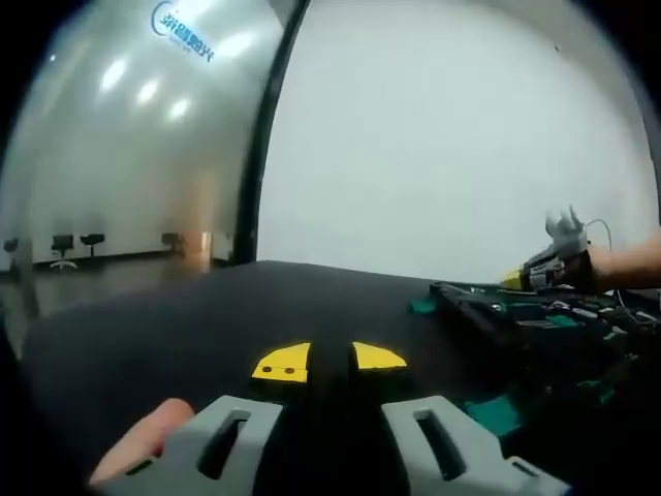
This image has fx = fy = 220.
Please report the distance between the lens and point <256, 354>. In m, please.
I'd estimate 0.139 m.
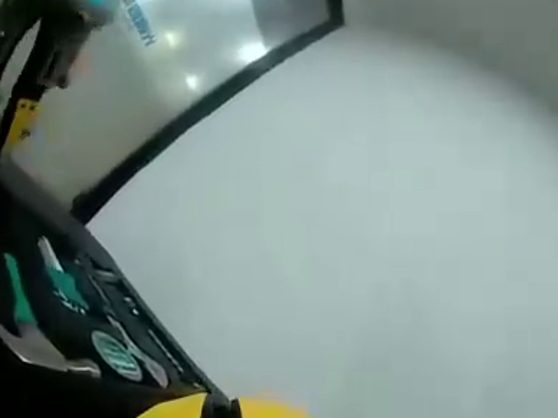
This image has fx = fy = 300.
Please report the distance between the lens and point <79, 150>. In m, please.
I'd estimate 0.770 m.
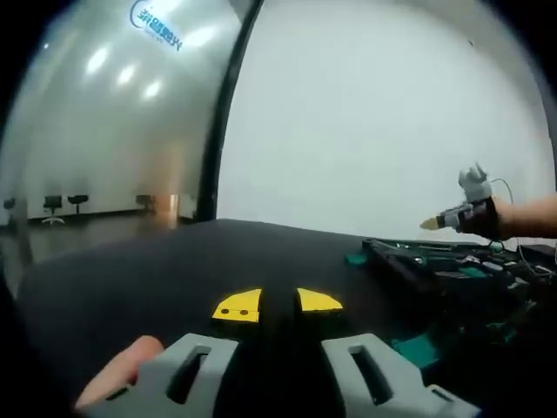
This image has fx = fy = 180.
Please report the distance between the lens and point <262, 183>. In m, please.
I'd estimate 0.648 m.
